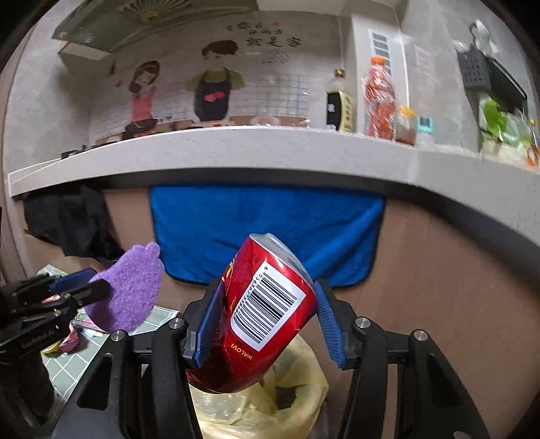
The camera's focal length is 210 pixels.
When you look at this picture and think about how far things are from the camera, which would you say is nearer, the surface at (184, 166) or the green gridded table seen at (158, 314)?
the surface at (184, 166)
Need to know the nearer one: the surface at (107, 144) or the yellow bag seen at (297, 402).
the yellow bag seen at (297, 402)
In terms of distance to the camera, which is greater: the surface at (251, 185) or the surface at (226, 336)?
the surface at (251, 185)
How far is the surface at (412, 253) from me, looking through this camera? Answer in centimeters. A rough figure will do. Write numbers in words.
twenty-six centimetres
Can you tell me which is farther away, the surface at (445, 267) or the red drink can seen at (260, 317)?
the surface at (445, 267)
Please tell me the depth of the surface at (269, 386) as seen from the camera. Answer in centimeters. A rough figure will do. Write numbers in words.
twenty-five centimetres
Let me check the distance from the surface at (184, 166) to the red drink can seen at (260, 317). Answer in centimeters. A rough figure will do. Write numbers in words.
twenty-four centimetres
